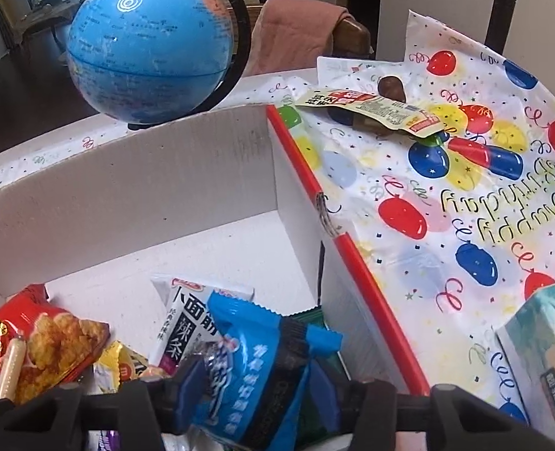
**Question:** Looking at this photo, what's the depth of the long snack strip seen at (372,109), in cm? No need to be exact. Just the number.
**Answer:** 38

**Question:** Looking at this photo, what's the depth of the blue snack packet seen at (261,362), in cm? No need to be exact. Just the number.
**Answer:** 13

**Question:** Looking at this photo, what's the depth of the surface at (477,273), in cm? No need to be exact. Just the number.
**Answer:** 27

**Question:** Looking at this photo, what's the depth of the surface at (380,190), in cm? No need to be exact. Just the number.
**Answer:** 34

**Question:** Looking at this photo, what's the depth of the surface at (175,313), in cm? No need to be exact. Just the number.
**Answer:** 22

**Question:** Looking at this photo, what's the depth of the surface at (503,277), in cm? No need to be exact. Just the number.
**Answer:** 27

**Question:** Answer this for the image: the surface at (242,153) closer to the camera than the surface at (403,164)?
**Answer:** yes

**Question:** How much distance separates the camera from the surface at (51,44), in cm? No need to be exact. Just the number.
**Answer:** 307

